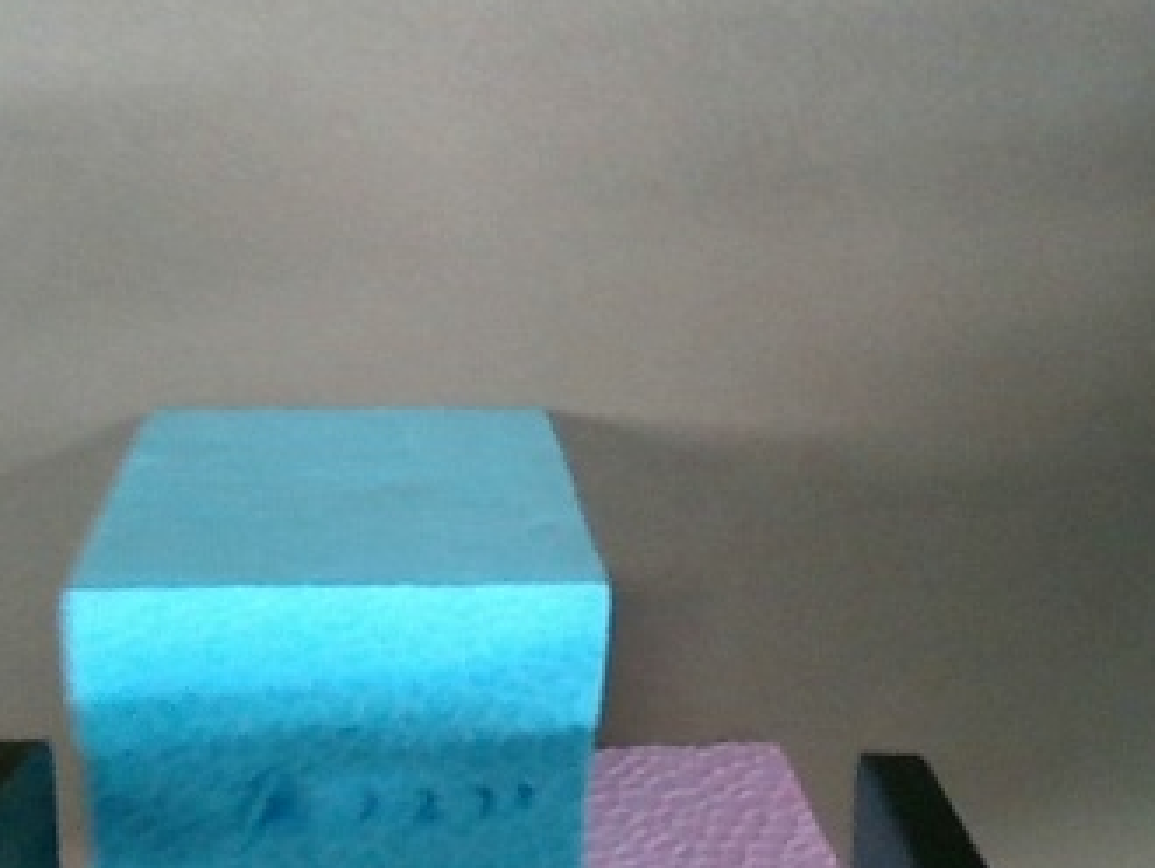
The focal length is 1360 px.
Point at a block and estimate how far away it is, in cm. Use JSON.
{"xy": [334, 617], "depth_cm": 14.4}
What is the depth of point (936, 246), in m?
0.209
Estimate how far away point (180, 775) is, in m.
0.147
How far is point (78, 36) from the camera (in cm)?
18.6
